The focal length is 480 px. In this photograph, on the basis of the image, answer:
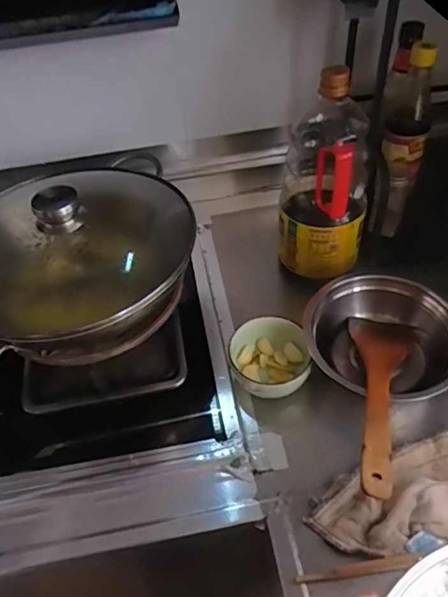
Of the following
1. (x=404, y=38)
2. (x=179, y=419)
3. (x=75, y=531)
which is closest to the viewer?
(x=75, y=531)

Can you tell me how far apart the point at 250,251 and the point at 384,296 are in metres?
0.291

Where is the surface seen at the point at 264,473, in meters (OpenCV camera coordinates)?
(0.046, 0.202, 0.552)

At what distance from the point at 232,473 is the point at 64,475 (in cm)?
20.0

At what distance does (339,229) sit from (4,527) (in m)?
0.558

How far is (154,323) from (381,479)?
317 millimetres

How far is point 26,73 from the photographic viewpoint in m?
0.843

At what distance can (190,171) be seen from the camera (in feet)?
3.084

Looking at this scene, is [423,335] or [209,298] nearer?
[423,335]

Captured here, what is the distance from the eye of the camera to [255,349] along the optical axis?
2.145 ft

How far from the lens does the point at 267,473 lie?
1.809ft

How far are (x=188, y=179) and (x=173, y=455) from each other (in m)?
0.548

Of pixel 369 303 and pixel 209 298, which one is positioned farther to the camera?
pixel 209 298

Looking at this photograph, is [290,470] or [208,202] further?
[208,202]

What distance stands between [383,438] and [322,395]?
17.5 centimetres

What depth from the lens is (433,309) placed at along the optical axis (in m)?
0.575

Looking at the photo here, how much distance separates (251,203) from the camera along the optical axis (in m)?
0.956

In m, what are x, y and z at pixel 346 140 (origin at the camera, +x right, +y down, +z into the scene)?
(0.149, -0.194, 0.599)

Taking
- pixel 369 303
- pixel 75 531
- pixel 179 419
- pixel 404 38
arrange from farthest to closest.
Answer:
pixel 404 38 > pixel 369 303 > pixel 179 419 > pixel 75 531

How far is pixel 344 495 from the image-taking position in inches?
20.44

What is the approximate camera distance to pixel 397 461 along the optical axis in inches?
21.47

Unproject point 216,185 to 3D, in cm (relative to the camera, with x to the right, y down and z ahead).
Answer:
(-1.4, -22.0, 95.1)

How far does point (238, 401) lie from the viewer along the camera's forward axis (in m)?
0.615
